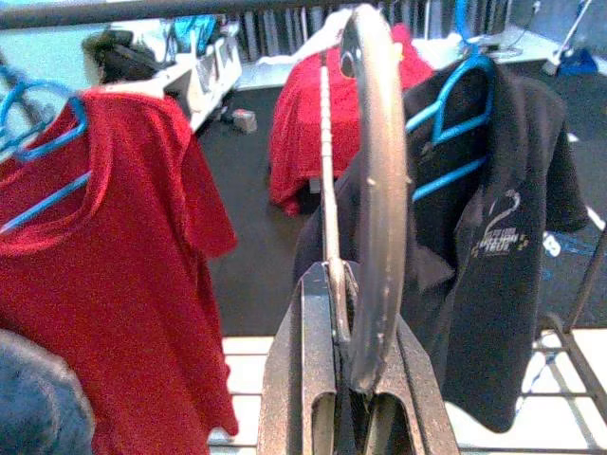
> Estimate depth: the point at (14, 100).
about 325 mm
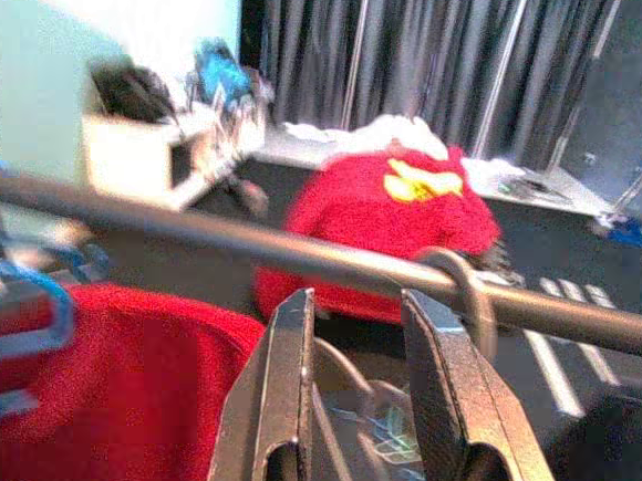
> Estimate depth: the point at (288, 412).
about 71 mm
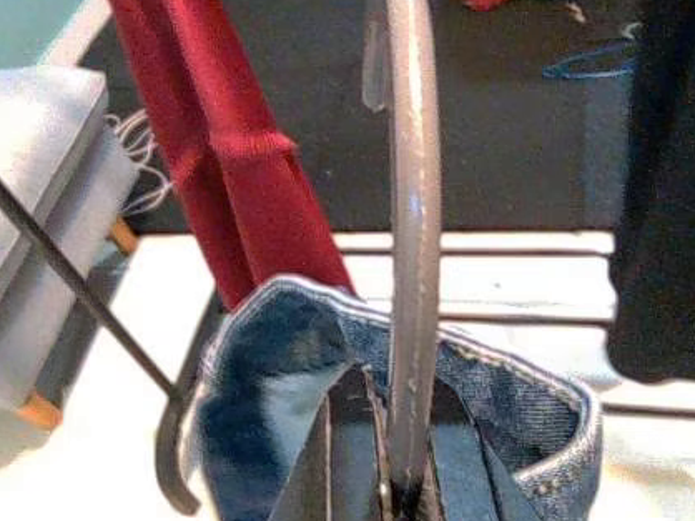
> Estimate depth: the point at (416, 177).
about 69 mm
